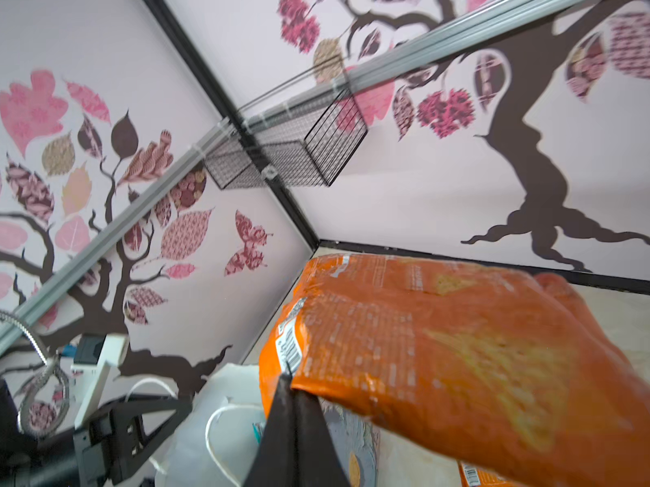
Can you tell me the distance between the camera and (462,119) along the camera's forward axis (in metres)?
0.459

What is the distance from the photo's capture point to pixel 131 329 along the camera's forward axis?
579 mm

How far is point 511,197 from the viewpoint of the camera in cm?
51.6

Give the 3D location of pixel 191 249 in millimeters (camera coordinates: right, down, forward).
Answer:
(-341, 14, 660)

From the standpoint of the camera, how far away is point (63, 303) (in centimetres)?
48.6

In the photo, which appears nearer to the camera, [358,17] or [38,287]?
[358,17]

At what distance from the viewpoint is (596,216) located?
1.544ft

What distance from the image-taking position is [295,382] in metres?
0.085

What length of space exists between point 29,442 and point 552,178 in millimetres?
737

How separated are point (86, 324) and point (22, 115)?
0.387 metres

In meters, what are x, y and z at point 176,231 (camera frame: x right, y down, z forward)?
(-0.365, -0.027, 0.628)

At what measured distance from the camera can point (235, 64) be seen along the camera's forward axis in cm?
57.5

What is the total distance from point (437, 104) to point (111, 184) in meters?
0.640

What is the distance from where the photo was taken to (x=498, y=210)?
0.544 m

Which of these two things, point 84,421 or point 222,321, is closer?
point 84,421

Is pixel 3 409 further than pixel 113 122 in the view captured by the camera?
No

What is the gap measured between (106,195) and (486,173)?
73.4 cm
